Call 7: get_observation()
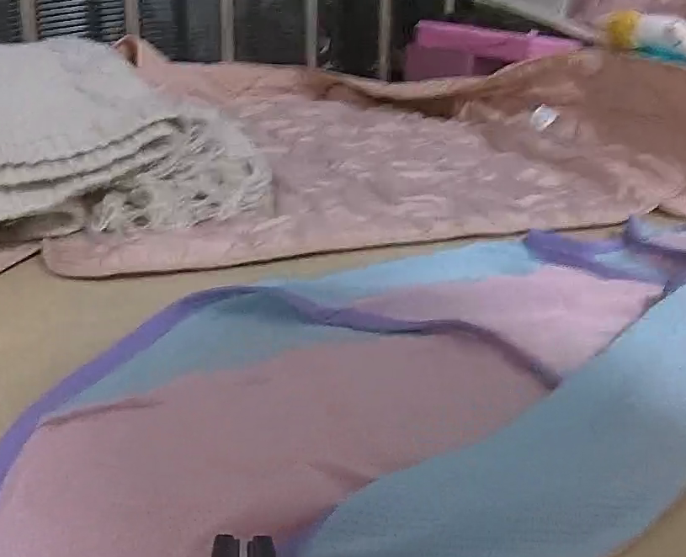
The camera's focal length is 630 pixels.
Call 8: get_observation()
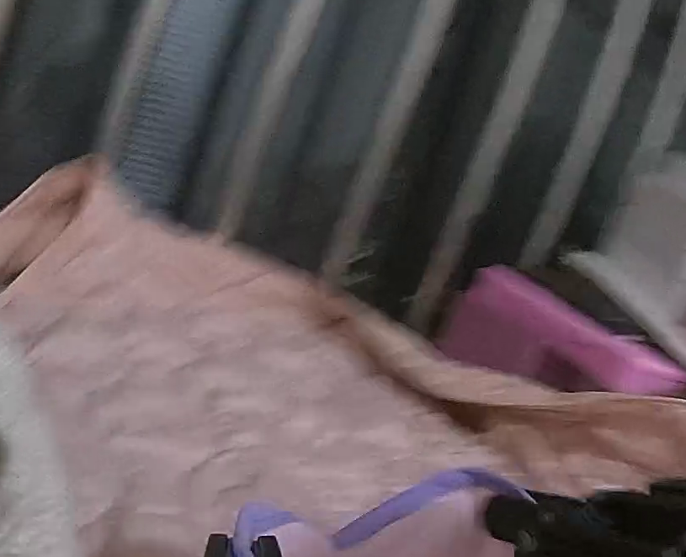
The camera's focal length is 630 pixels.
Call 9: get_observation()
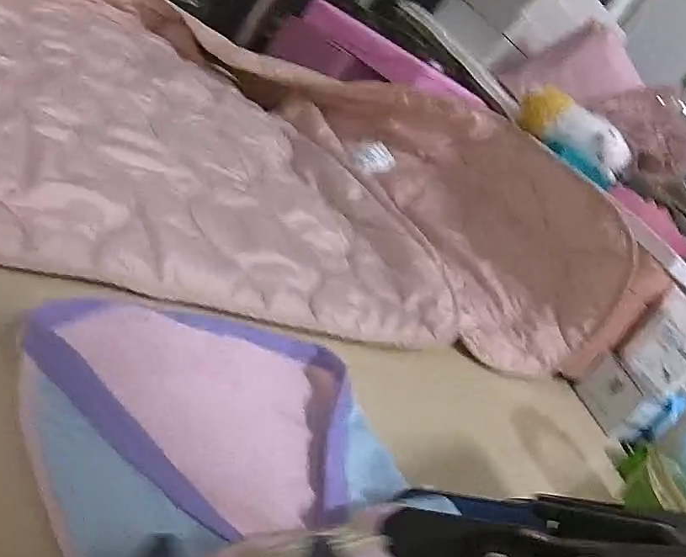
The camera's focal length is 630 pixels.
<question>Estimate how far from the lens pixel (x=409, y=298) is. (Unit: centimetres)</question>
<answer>40 centimetres</answer>
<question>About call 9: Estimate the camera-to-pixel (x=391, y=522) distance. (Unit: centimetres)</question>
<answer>18 centimetres</answer>
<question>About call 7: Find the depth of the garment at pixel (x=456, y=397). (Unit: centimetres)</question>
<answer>26 centimetres</answer>
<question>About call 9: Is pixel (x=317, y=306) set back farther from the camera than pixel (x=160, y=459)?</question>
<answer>yes</answer>
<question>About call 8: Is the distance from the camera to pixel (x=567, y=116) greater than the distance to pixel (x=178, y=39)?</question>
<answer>yes</answer>
